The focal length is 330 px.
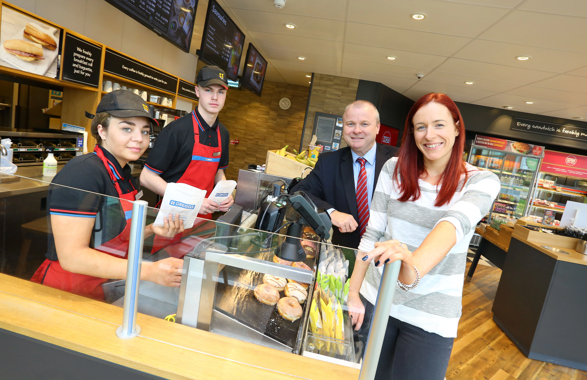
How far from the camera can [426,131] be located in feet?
3.75

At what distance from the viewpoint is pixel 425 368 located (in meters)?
1.10

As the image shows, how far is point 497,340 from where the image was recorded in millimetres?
3160

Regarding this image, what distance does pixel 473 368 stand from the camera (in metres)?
2.60

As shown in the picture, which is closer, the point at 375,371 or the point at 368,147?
the point at 375,371

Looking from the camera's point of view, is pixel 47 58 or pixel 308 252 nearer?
pixel 308 252

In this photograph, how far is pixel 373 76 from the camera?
5.86 meters

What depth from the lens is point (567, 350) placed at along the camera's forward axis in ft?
9.55

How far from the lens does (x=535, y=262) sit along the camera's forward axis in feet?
10.3

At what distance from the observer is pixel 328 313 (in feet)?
3.14

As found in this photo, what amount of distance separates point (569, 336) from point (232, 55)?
4.56 m

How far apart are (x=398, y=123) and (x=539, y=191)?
341cm

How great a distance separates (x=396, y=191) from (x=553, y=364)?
9.89ft

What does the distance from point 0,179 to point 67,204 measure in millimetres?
324

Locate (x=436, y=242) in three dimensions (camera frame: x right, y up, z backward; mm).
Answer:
(375, -139, -861)

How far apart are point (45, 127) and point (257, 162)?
5.64 m

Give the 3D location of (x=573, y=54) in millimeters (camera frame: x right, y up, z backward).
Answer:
(3008, 1455, -3512)

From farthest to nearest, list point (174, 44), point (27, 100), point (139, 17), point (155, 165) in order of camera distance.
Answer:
point (27, 100) → point (174, 44) → point (139, 17) → point (155, 165)

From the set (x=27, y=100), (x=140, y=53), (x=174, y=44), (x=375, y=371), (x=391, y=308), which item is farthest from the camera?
(x=140, y=53)

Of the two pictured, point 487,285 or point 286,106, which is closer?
point 487,285

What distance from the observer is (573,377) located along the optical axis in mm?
2768

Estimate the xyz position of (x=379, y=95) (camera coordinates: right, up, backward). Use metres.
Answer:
(1.67, 1.84, -6.35)

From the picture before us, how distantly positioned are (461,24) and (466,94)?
312 centimetres
